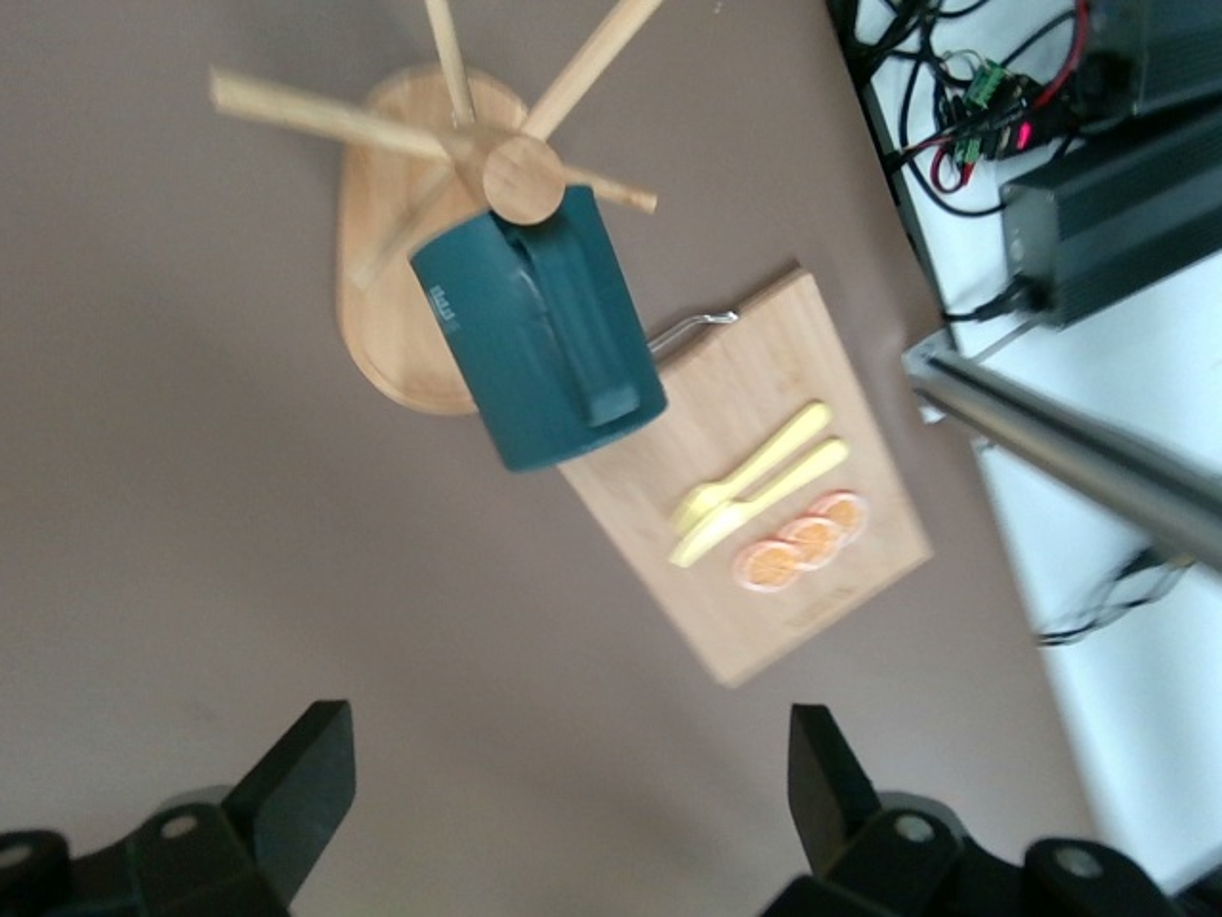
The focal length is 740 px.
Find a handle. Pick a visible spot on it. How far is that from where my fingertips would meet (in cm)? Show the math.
Where the fingertips would meet: pixel (570, 746), depth ≈ 16.4 cm
Handle: pixel (812, 419), depth ≈ 59.9 cm
Ahead = object depth − fingertip depth = 59.9 − 16.4 = 43.5 cm
Right of the fingertips ≈ 16.8 cm
Down from the fingertips ≈ -10.1 cm
Straight-line distance = √(ahead² + right² + down²) = √(43.5² + 16.8² + (-10.1)²) = 47.7 cm
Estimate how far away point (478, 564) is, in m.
0.605
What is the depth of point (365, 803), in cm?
69.0
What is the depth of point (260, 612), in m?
0.572
